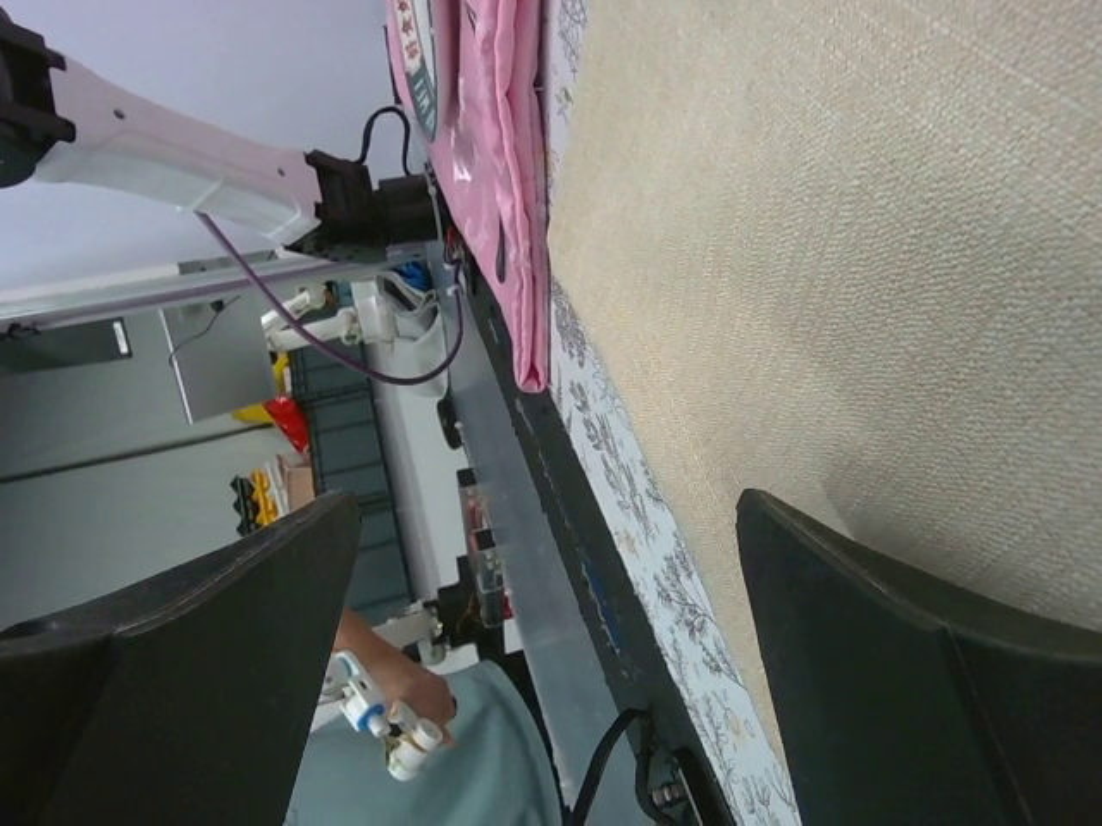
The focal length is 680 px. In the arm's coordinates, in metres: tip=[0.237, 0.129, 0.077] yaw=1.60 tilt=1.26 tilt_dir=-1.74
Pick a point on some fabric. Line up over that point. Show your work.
Fabric: at (829, 219)
Where the gripper would land: (806, 445)
Error right in the image ≈ -0.009 m, ignoring height (the point only appears right of the landing spot because of the viewpoint)
Error up in the image ≈ 0.054 m
Image right, in the arm's axes = (cos(yaw), sin(yaw)) = (cos(1.60), sin(1.60)) = (-0.029, 1.000)
Image up, in the arm's axes = (-sin(yaw), cos(yaw)) = (-1.000, -0.029)
Move = error right × image right + error up × image up = -0.009 × (-0.029, 1.000) + 0.054 × (-1.000, -0.029) = (-0.054, -0.011) m
Target = tip + move = (0.237, 0.129) + (-0.054, -0.011) = (0.183, 0.118) m
Distance to move = √((-0.054)² + (-0.011)²) = 0.055 m
Lined up already (within 0.02 m)? 0.055 ≥ 0.02, so no
